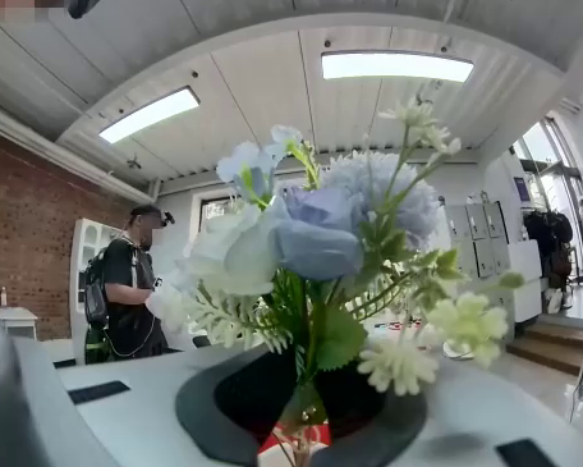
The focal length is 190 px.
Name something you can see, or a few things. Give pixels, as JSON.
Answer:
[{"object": "flowers", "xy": [326, 233]}]

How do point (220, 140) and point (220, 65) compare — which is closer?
point (220, 65)

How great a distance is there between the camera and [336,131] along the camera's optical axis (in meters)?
2.231

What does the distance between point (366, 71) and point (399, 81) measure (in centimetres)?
69.5

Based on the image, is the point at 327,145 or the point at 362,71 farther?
the point at 327,145

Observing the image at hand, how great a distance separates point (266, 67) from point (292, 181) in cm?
161.5

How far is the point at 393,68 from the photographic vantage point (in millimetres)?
1023

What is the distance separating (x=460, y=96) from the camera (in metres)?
1.413

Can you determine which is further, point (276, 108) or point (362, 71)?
point (276, 108)

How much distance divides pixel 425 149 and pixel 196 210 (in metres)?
3.895

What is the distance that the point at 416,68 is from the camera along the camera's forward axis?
980mm

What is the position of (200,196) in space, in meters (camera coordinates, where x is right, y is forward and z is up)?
(-1.620, 3.262, 0.653)

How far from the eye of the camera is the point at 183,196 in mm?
3220

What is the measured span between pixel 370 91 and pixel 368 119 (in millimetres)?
423

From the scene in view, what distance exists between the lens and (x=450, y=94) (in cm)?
142.2

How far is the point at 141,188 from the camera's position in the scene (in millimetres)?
3190

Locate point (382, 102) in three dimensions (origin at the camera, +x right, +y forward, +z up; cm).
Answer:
(96.7, 173.3, 143.2)

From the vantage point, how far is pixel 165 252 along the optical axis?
119.37 inches
